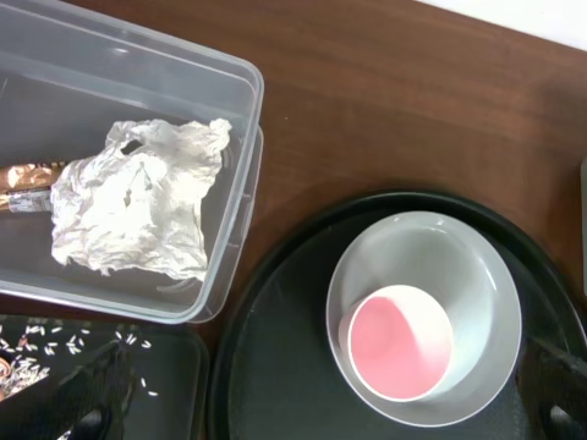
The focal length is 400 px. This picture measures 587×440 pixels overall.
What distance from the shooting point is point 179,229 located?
32.5cm

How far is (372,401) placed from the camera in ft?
1.075

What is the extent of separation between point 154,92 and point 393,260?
264 millimetres

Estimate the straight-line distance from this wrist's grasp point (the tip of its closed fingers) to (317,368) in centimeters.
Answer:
26.4

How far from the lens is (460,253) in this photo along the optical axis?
37.6cm

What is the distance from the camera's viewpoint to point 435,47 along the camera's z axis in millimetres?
441

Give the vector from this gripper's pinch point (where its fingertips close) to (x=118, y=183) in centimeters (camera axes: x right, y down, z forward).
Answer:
(-13.4, -6.0, 20.6)

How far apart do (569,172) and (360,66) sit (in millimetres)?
269

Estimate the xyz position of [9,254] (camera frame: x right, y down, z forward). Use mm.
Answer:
(-221, 27, 328)

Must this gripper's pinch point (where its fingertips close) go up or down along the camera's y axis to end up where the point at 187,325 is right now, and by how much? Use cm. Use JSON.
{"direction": "down", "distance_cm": 5.3}

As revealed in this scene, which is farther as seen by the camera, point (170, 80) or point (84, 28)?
point (170, 80)

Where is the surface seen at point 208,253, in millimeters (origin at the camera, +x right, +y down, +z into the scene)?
(-72, 29, 350)

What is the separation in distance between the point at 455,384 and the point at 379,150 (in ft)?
0.772

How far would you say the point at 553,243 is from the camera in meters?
0.404

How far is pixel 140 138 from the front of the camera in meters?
0.332

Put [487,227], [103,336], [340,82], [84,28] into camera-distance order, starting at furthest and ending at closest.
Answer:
[340,82] > [487,227] > [103,336] > [84,28]

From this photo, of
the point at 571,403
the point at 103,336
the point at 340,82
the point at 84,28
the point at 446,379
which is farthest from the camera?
the point at 340,82

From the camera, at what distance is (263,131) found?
388mm

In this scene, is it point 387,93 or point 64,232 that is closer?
point 64,232

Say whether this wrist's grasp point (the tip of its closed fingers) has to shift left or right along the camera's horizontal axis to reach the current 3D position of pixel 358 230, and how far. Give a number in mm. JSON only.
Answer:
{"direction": "right", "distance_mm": 55}

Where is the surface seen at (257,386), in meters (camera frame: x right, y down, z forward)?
(-0.029, 0.139, 0.332)

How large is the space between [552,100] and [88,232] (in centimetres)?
50.4

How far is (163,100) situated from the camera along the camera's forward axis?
0.367m

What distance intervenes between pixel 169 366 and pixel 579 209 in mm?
450

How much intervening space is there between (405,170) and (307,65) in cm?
14.9

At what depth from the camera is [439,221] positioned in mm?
371
